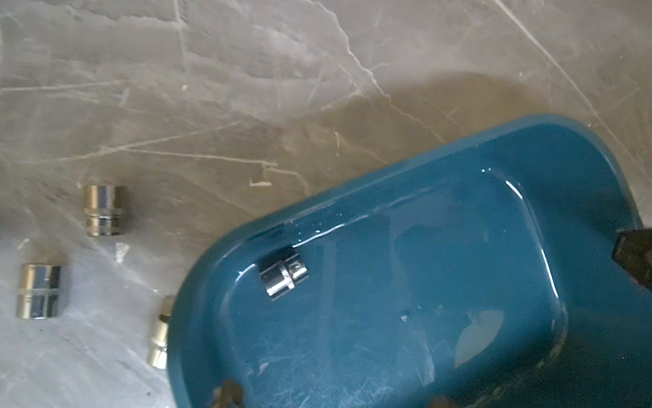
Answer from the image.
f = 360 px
Between the surface at (527,209) and the surface at (331,317), the lens is nearest to the surface at (331,317).
Going straight from the box seen at (390,300) to the surface at (44,319) covers 192 mm.
The image puts the box seen at (390,300) at a depth of 224 mm.
Subtracting the depth of the surface at (44,319) from that of the surface at (454,306) gives 43 mm.
The surface at (103,380) has a depth from the camera of 192 mm.
